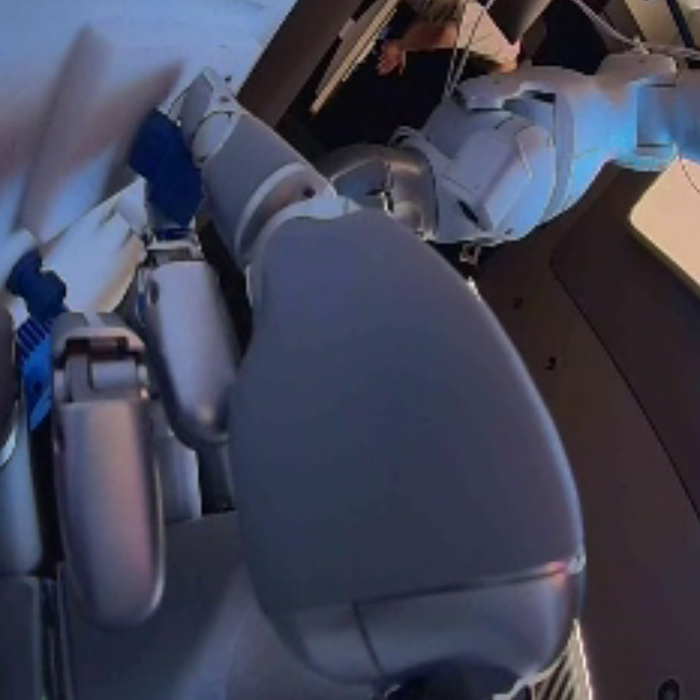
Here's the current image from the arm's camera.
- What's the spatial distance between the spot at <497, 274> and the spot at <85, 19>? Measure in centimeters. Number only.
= 321.0
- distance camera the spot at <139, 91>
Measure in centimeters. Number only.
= 8.7
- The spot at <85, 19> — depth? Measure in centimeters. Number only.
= 6.0
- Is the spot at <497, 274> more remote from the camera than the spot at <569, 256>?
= Yes
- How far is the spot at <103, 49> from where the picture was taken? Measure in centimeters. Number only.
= 6.4
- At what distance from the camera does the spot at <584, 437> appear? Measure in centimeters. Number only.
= 183.7
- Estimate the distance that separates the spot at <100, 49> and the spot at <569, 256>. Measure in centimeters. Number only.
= 277.9
